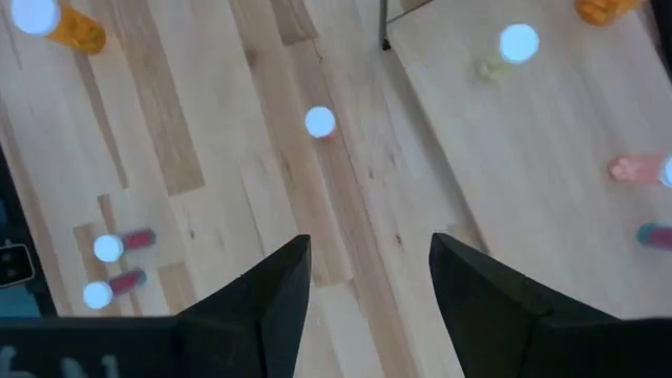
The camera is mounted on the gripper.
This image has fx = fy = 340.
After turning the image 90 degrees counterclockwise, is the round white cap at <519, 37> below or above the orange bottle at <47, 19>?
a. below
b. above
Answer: b. above
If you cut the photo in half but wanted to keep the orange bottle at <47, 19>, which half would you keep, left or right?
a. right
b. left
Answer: b. left
